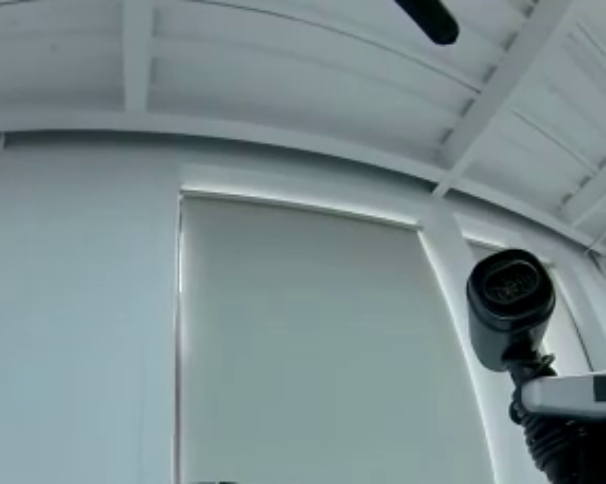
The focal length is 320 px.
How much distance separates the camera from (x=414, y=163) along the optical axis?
2.221m

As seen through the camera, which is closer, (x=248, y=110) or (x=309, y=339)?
(x=309, y=339)

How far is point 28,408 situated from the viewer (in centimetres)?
68.4

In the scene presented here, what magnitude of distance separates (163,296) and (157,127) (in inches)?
39.82

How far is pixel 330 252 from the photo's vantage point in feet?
6.154

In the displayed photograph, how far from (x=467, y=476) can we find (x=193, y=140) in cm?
237.9

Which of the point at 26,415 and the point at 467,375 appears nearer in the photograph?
the point at 26,415

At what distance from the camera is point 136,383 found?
90.3 centimetres

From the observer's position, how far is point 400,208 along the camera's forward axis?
228.3 centimetres

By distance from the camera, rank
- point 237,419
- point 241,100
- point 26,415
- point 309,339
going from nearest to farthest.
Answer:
point 26,415, point 237,419, point 309,339, point 241,100

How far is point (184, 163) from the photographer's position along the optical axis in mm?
1740

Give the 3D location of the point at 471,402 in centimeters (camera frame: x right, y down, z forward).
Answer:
(97.5, 81.2, 159.0)

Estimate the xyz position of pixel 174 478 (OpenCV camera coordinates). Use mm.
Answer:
(-380, 738, 759)

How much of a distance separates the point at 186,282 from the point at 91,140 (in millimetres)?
1104

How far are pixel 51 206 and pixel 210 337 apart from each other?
1012 mm

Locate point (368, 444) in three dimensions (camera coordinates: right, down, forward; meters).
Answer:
(0.319, 0.829, 1.194)

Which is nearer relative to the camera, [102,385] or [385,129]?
[102,385]

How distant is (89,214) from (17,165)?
2.097 feet

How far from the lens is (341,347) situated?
57.86 inches

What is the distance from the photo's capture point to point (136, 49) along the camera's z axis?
4.443 feet

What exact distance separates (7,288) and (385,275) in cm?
193.3

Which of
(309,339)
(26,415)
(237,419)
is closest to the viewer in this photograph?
(26,415)

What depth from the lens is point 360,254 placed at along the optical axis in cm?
197.0
